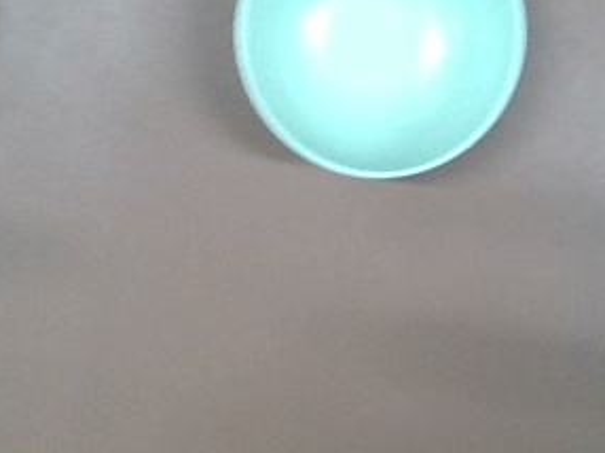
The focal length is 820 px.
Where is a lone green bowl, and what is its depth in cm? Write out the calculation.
Position in the image: (379, 32)
Opposite edges: (233, 33), (527, 33)
Size in pixels = 527 - 233 = 294 px
Actual size: about 13.9 cm
Depth = focal length * actual size / size in pixels = 820 * 13.9 / 294 = 38.8 cm
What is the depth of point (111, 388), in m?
0.461
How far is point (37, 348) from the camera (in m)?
0.457
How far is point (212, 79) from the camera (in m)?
0.441
